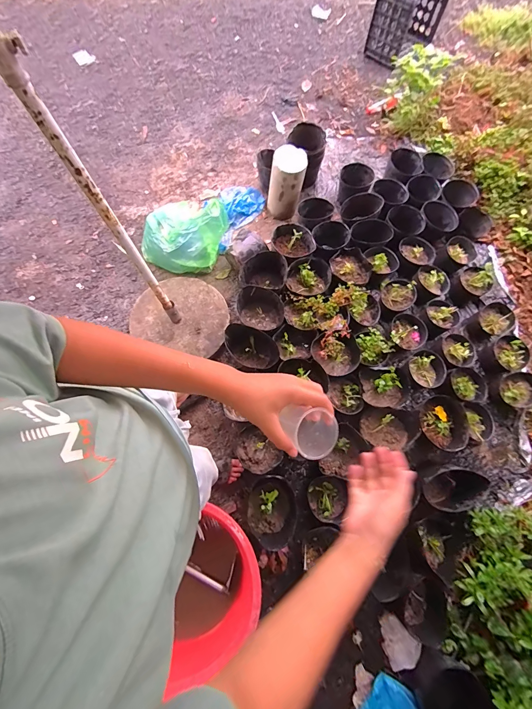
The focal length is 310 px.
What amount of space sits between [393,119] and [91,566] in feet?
7.803

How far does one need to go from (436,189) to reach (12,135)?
2250 millimetres

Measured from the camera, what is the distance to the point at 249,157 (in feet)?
5.649

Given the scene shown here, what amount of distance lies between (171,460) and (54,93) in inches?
94.88

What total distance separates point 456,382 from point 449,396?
0.351ft

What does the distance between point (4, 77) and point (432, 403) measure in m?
1.442

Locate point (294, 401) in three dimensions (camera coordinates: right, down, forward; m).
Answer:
(0.034, 0.057, 0.378)

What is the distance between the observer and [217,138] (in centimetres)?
174.8

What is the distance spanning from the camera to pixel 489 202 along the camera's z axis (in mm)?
1644

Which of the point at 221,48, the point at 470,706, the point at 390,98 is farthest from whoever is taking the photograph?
the point at 221,48

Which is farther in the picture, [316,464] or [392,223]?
[392,223]

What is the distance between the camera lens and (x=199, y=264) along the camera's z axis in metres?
1.403

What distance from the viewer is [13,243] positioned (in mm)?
1493

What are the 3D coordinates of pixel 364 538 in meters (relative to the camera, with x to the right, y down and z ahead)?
(0.123, 0.229, 0.387)

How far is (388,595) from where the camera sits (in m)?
0.972

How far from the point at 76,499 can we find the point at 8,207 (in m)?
1.950

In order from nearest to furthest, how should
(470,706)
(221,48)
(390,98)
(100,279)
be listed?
(470,706) → (100,279) → (390,98) → (221,48)

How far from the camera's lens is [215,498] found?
1178 millimetres

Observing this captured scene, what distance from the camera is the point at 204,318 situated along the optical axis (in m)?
1.339

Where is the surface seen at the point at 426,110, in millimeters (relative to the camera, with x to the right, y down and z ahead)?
(916, -1394, 1776)

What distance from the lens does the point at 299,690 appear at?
0.306 m

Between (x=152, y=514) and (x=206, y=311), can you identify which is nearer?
(x=152, y=514)
